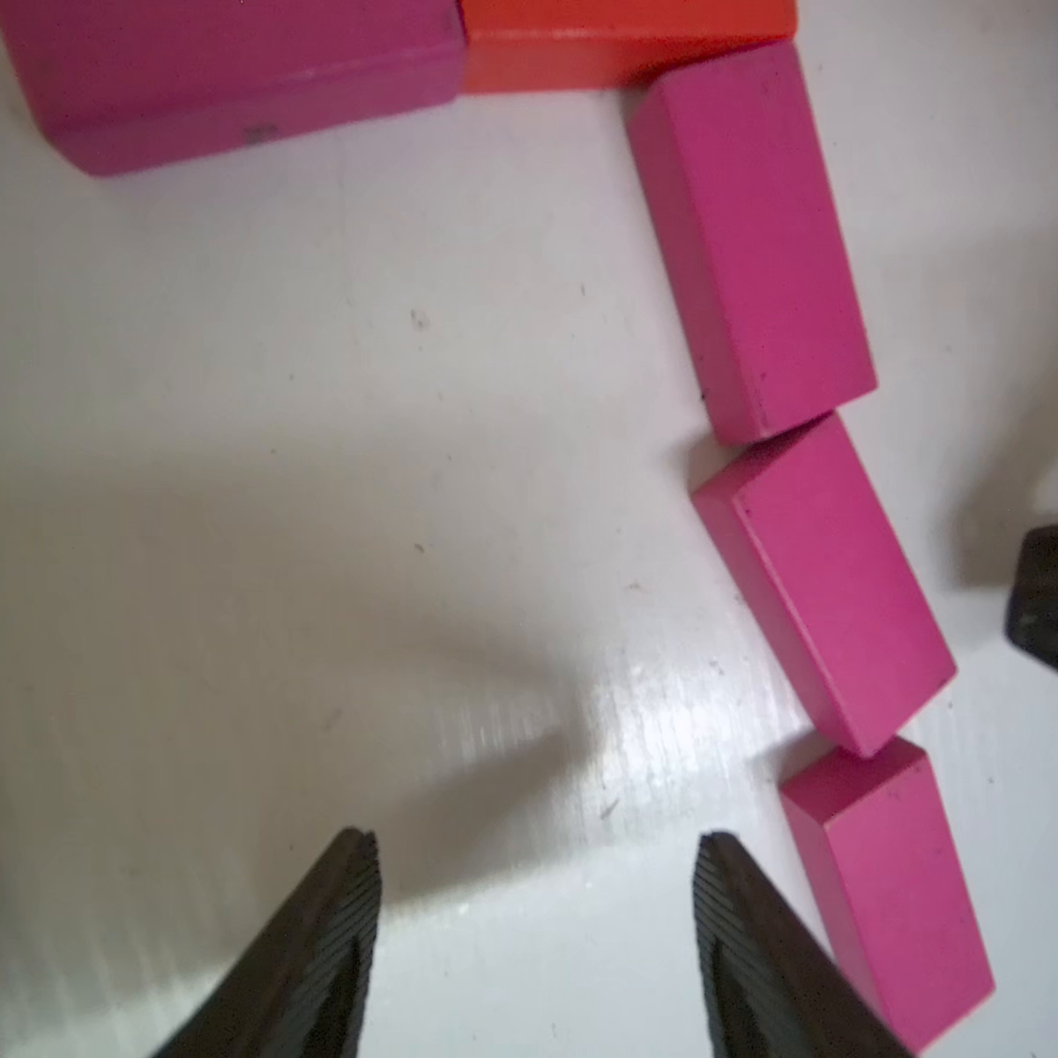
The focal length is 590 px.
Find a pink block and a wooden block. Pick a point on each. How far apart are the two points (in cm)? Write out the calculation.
Pink block: pixel (721, 126), depth ≈ 10.1 cm
Wooden block: pixel (792, 512), depth ≈ 11.1 cm
Gap in the image plane ≈ 6.4 cm
Depth gap = 11.1 − 10.1 = 1.0 cm
Total distance = √(gap in the image plane² + depth gap²) = √(6.4² + 1.0²) = 6.5 cm
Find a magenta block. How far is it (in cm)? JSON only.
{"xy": [157, 82], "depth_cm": 8.2}
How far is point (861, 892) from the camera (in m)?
0.123
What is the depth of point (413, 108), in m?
0.097
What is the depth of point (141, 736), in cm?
9.7
